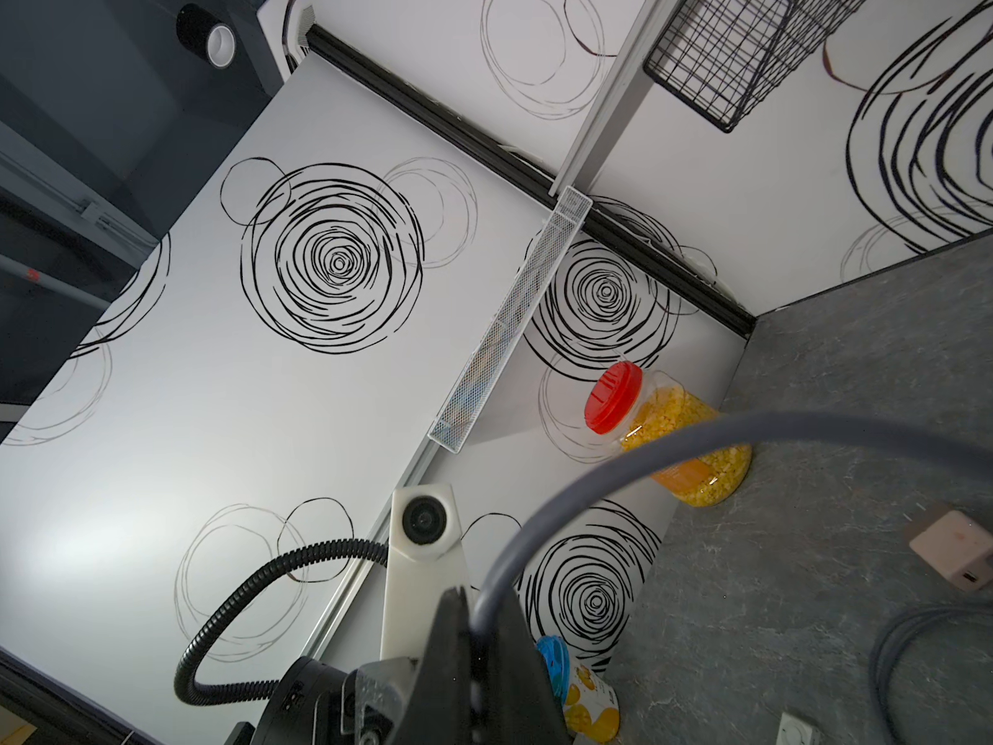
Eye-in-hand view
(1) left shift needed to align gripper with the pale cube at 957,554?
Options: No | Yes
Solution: No
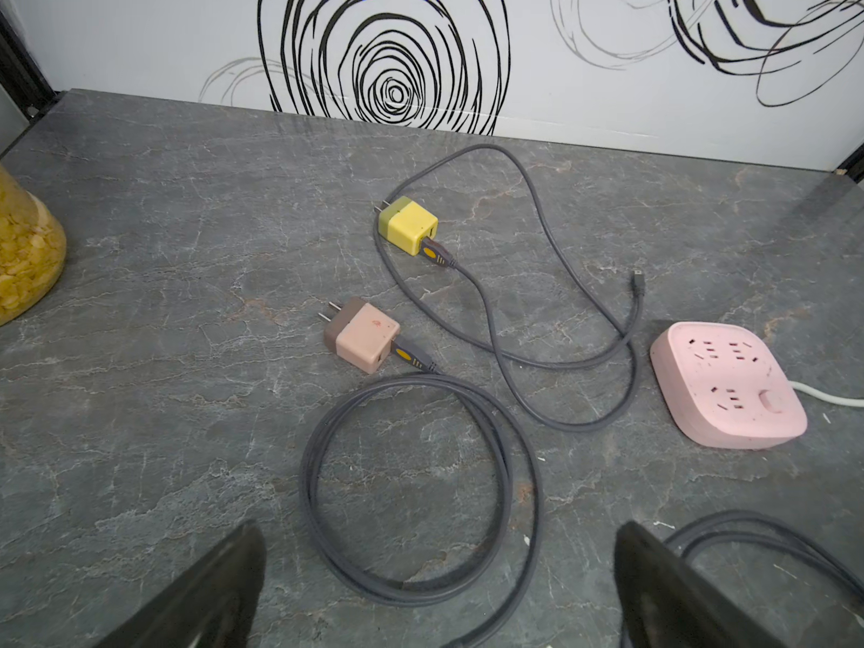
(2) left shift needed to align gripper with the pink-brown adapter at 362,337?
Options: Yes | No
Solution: Yes
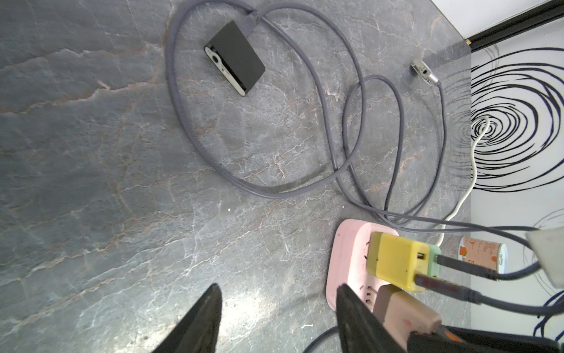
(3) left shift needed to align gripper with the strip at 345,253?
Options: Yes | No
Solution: No
